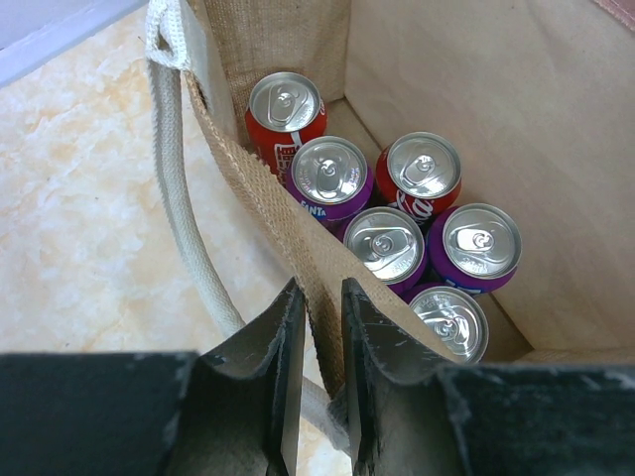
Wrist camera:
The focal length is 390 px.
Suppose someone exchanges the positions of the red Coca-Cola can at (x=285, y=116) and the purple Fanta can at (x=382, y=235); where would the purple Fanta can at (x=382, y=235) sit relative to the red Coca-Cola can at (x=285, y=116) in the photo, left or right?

left

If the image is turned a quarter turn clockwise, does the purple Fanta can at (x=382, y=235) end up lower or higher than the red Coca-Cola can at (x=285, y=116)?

lower

